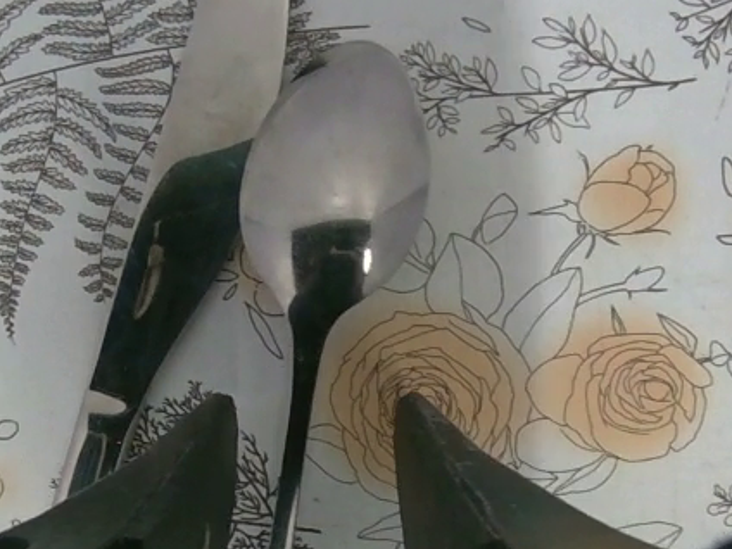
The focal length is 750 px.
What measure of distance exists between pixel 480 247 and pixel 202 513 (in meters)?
0.077

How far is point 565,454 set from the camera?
5.92 inches

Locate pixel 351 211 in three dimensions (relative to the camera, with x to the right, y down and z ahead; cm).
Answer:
(-0.3, -1.2, 14.5)

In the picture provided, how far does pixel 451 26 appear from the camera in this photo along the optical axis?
150 millimetres

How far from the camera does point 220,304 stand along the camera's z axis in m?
0.154

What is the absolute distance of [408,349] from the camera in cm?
15.2

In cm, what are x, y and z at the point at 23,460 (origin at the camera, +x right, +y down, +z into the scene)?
(-7.5, 4.1, 15.7)

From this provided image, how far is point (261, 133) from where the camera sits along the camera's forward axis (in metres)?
0.147

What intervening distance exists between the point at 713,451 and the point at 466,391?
49mm

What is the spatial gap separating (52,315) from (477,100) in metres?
0.099

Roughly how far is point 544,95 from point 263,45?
0.184 feet

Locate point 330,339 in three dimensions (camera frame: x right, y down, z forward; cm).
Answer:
(-0.8, 1.3, 15.3)

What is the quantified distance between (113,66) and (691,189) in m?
0.118

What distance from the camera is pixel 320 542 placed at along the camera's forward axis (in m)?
0.154

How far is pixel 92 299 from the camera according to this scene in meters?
0.155

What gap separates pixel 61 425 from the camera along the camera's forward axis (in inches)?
6.15

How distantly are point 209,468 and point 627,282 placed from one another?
88 mm

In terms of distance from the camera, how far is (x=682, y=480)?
149mm
